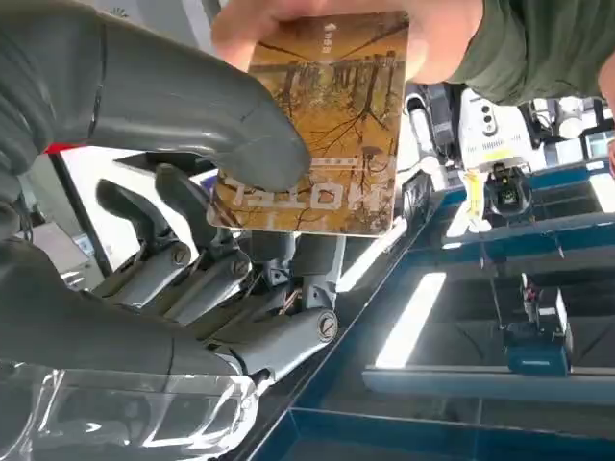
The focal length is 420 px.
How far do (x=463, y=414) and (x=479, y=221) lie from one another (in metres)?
1.100

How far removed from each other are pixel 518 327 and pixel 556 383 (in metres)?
0.305

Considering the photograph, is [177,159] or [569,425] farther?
[569,425]

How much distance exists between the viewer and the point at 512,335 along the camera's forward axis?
6.877 feet

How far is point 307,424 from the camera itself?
2.377 m

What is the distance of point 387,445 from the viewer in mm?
2220

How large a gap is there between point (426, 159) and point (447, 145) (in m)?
0.118

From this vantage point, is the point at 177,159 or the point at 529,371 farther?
the point at 529,371

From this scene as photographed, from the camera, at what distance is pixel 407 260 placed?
399.0 centimetres

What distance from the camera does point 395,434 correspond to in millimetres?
2184

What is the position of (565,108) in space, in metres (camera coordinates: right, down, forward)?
(1.101, -0.524, 1.775)

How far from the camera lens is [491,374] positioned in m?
2.182

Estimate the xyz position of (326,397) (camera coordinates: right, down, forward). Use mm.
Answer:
(118, 1055, 2613)

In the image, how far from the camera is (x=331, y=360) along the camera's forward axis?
268.0 cm

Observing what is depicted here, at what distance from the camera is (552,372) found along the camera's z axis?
202.8 centimetres

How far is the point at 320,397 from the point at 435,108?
1800 mm

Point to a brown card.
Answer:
[327,107]

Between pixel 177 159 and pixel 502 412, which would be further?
pixel 502 412
